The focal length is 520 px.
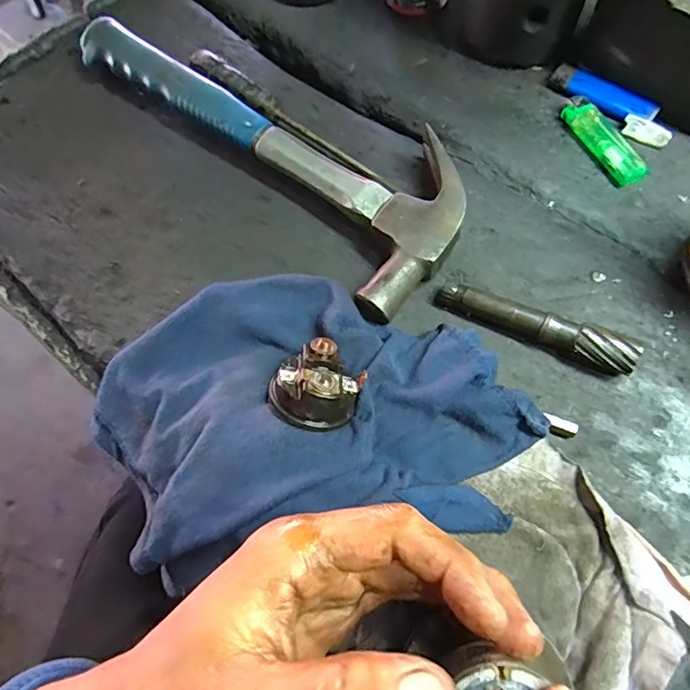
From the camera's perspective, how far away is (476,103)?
39.1cm

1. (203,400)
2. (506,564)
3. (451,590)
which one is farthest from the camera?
(203,400)

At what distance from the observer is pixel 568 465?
27.9 centimetres

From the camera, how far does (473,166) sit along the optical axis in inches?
14.62

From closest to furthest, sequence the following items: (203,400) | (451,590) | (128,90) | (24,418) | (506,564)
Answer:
1. (451,590)
2. (506,564)
3. (203,400)
4. (128,90)
5. (24,418)

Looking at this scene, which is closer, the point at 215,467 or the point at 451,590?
the point at 451,590

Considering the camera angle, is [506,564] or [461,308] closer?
[506,564]

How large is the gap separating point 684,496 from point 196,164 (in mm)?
383

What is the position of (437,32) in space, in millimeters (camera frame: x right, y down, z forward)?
(78, -262, 425)

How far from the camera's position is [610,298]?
319 mm

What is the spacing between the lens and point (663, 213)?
34.0cm

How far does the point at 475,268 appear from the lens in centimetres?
33.8

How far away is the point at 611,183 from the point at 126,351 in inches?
13.46

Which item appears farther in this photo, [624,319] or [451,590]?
[624,319]

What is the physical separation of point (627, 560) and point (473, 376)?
0.114 meters

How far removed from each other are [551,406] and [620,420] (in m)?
0.038

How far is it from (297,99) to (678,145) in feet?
0.937

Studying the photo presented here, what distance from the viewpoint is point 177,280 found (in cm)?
35.4

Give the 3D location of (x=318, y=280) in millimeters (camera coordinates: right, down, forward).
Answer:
(-16, -40, 319)

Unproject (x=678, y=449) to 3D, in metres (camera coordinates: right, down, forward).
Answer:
(0.184, 0.058, 0.281)

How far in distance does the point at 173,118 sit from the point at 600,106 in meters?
0.329

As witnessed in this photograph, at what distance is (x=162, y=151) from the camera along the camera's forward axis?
1.310 feet

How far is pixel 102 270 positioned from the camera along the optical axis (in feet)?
1.165
